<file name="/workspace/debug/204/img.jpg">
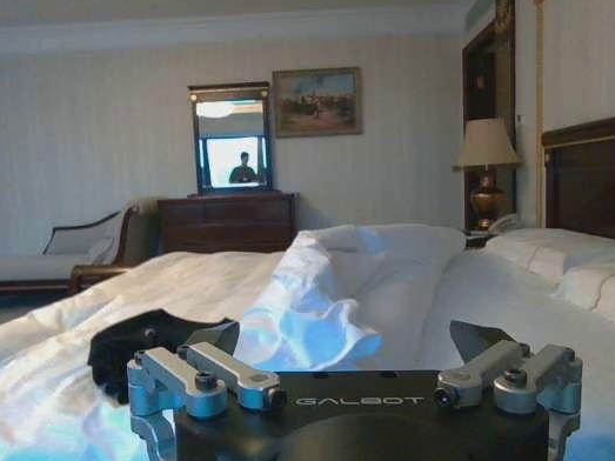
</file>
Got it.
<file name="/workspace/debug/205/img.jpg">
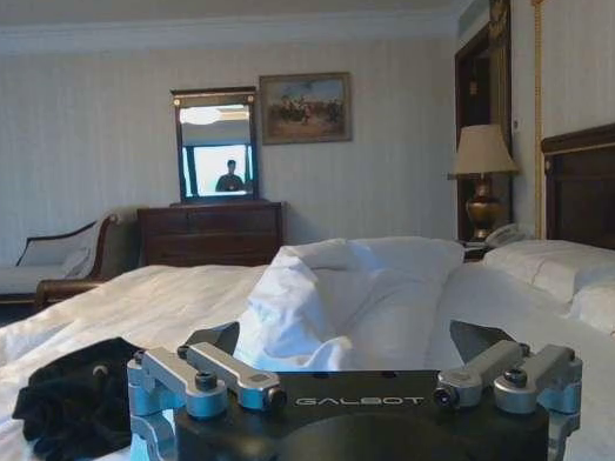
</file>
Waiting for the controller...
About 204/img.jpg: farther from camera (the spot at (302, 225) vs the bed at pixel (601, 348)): spot at (302, 225)
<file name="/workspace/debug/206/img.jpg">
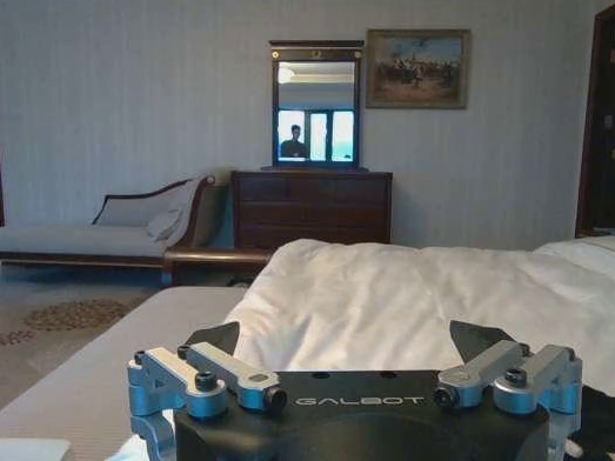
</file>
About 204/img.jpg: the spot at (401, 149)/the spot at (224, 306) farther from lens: spot at (401, 149)
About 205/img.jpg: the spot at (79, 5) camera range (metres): 3.60
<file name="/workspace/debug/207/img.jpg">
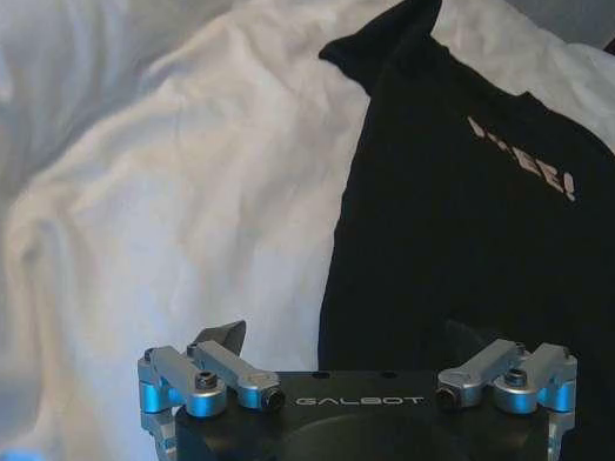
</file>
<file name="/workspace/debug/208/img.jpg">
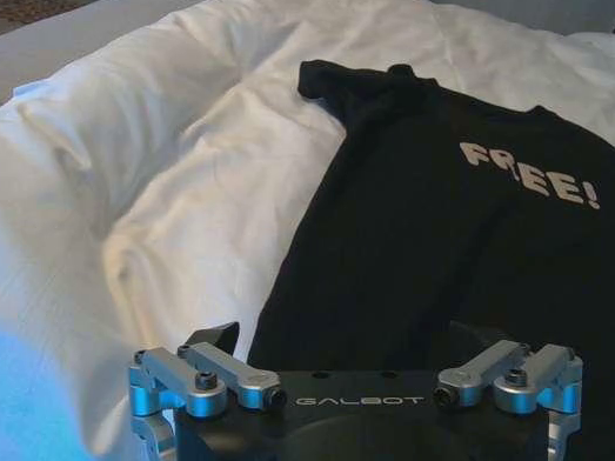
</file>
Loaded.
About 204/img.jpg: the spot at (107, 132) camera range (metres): 4.33
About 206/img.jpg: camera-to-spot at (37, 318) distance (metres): 2.77
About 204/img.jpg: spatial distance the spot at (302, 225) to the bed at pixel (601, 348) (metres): 3.41
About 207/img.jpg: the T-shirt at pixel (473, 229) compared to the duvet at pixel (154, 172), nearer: duvet
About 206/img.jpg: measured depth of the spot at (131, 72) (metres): 3.76
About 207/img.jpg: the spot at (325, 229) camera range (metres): 0.32
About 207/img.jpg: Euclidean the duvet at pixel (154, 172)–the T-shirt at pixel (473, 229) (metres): 0.26
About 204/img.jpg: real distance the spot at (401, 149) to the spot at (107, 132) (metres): 2.72
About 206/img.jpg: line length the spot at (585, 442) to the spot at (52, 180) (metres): 4.25
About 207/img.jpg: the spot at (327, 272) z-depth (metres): 0.30
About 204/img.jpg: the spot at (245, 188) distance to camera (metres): 4.31
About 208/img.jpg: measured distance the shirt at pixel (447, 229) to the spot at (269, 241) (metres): 0.15
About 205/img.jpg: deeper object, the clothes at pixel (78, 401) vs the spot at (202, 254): spot at (202, 254)
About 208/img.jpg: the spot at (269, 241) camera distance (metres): 0.35
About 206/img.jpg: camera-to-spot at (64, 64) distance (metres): 3.79
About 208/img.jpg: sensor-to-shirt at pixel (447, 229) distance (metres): 0.39
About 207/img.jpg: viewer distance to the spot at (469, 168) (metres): 0.47
